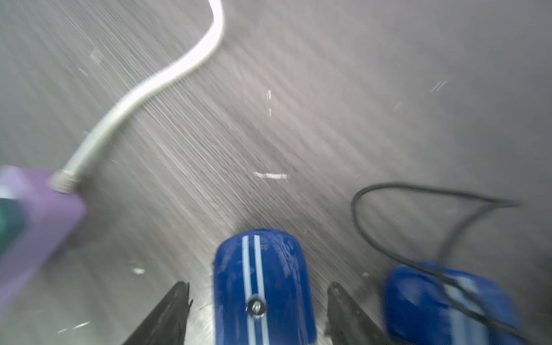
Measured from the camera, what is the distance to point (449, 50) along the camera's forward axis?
0.152 metres

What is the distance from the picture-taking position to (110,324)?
14.6 cm

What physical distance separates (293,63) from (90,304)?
23.0cm

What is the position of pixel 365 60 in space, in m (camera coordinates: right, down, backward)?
(0.065, -0.076, -0.157)

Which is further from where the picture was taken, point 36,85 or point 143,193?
point 36,85

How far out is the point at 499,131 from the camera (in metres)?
0.141

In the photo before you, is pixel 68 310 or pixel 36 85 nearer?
pixel 68 310

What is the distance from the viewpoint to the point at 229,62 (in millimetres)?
168

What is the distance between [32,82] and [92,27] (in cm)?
7.6

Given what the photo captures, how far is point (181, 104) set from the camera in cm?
16.6

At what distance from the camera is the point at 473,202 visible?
5.34 inches

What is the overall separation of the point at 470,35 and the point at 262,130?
157mm

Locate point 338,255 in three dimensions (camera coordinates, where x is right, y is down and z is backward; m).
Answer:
(0.040, 0.051, -0.138)

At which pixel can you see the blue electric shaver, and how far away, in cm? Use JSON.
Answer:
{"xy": [263, 268], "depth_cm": 11.0}

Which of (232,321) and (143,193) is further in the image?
(143,193)

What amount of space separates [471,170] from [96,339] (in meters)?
0.280

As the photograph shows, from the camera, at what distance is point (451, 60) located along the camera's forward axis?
150 millimetres

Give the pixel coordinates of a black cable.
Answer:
(396, 186)

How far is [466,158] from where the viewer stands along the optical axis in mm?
140
